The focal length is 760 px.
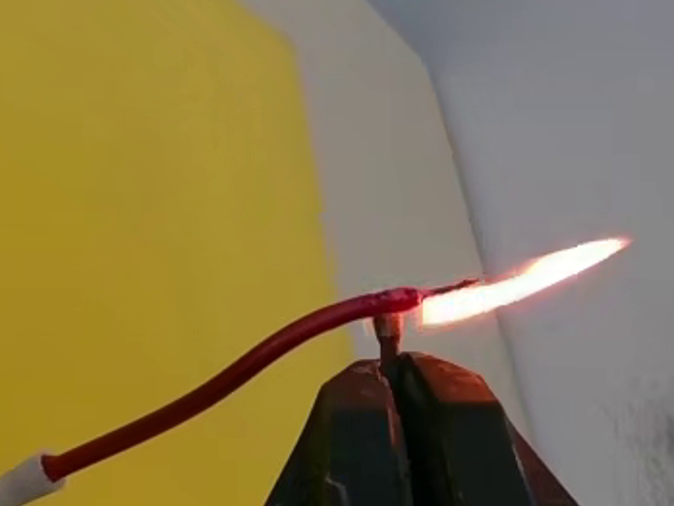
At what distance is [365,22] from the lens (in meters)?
0.693

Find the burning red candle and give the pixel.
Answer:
(236, 373)

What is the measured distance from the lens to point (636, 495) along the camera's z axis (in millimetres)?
572

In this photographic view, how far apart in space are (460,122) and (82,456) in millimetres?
710

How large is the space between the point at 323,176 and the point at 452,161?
1.015 ft

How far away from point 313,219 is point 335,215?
0.033m

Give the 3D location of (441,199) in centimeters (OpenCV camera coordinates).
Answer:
(9.0, -4.5, 65.9)

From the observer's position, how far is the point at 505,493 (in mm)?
66

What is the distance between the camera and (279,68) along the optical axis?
485mm

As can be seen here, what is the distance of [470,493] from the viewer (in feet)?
0.216

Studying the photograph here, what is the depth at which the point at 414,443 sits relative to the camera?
0.077 meters

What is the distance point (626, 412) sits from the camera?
596 mm

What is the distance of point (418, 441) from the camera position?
76 mm

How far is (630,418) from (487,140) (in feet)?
1.002

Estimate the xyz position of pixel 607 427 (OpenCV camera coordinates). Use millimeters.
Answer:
(218, 141, 602)
